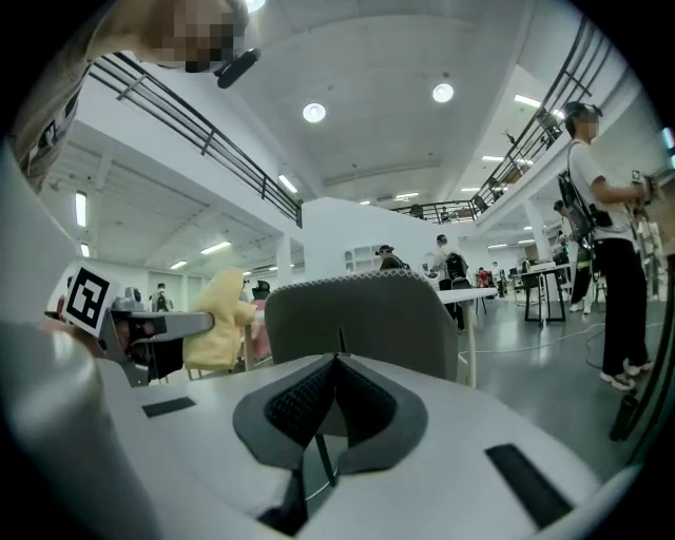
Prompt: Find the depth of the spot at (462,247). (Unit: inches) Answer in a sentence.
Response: Seen from the camera, the spot at (462,247) lies at a depth of 223.4 inches.

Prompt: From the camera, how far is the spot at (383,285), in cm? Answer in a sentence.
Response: From the lens, the spot at (383,285) is about 24.2 centimetres away.

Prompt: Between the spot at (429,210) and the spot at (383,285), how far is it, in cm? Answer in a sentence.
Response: Measured in 3D, the distance from the spot at (383,285) to the spot at (429,210) is 679.1 centimetres.

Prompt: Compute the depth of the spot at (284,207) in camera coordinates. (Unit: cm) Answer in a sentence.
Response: The camera is separated from the spot at (284,207) by 420.8 centimetres.

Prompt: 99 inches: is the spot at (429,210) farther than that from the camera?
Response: Yep.

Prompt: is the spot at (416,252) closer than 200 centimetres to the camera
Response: Nope.

